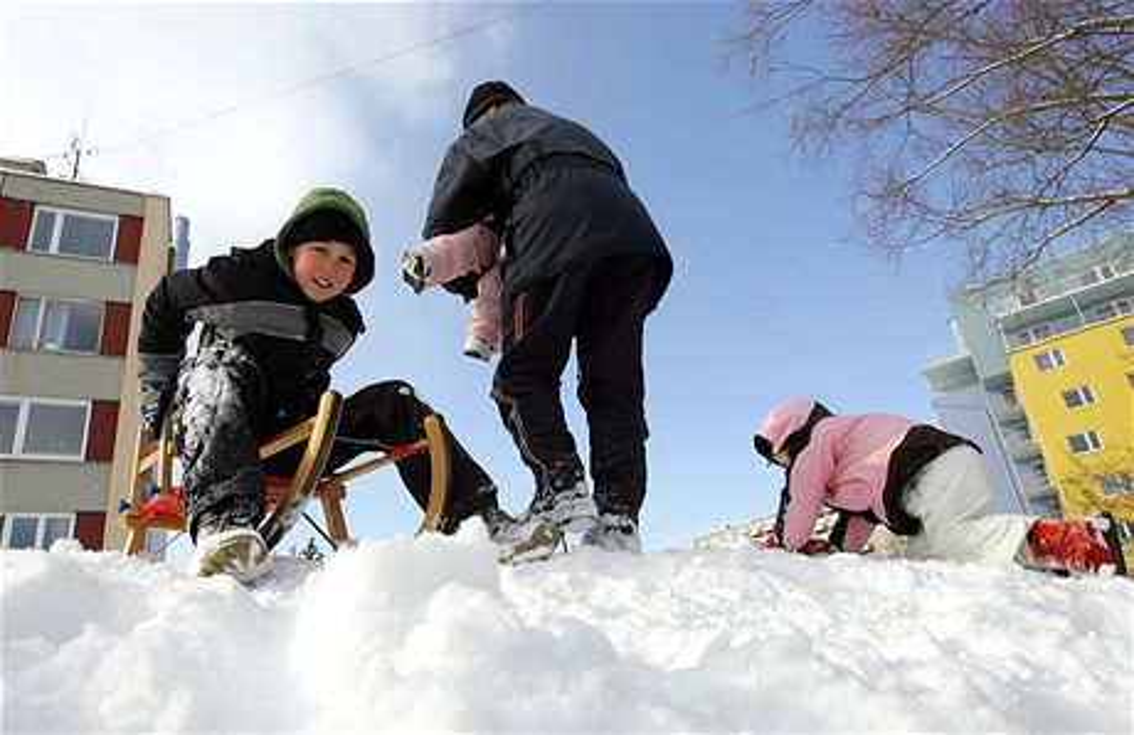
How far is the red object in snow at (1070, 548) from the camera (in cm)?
233.8
